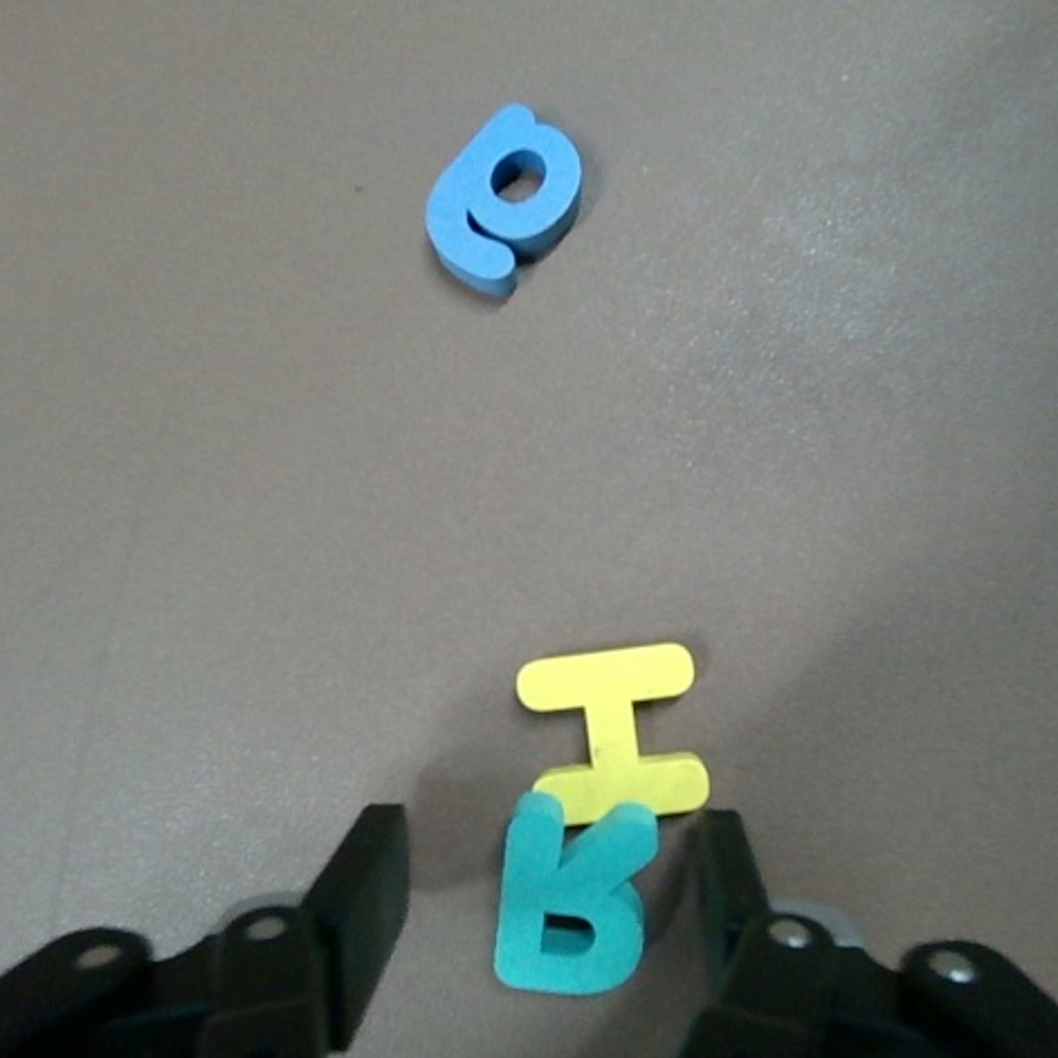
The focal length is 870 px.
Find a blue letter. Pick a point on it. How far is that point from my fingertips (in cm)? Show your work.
Where the fingertips would meet: pixel (549, 877), depth ≈ 16.4 cm
Blue letter: pixel (479, 234), depth ≈ 16.9 cm
Ahead = object depth − fingertip depth = 16.9 − 16.4 = 0.5 cm
Right of the fingertips ≈ -1.4 cm
Down from the fingertips ≈ -12.3 cm
Distance = √(ahead² + right² + down²) = √(0.5² + (-1.4)² + (-12.3)²) = 12.4 cm
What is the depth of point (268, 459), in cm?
16.9
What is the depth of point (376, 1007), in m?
0.157
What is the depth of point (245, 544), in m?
0.167
